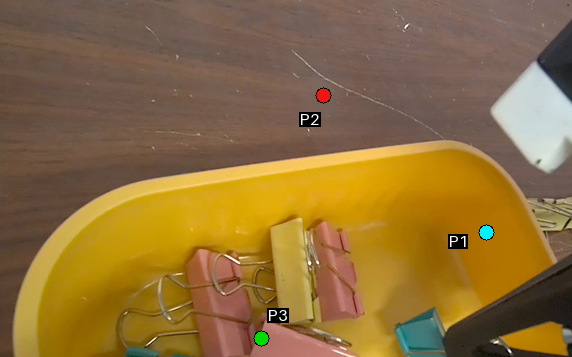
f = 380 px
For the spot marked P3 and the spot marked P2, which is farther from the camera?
spot marked P2
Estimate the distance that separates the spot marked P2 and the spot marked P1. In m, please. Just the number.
0.149
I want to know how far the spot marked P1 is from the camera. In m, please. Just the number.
0.229
